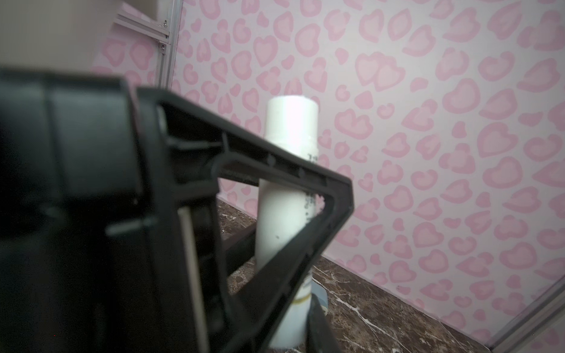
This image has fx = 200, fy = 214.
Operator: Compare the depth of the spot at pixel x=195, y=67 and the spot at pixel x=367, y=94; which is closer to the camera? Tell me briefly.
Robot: That's the spot at pixel x=367, y=94.
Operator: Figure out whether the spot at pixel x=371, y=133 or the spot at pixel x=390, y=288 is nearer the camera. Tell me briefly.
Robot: The spot at pixel x=371, y=133 is the nearer one.
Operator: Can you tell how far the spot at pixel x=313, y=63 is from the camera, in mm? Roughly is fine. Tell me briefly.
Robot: Around 548 millimetres.
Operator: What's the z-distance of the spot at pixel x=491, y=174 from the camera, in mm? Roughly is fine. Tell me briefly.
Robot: 495 millimetres or so.
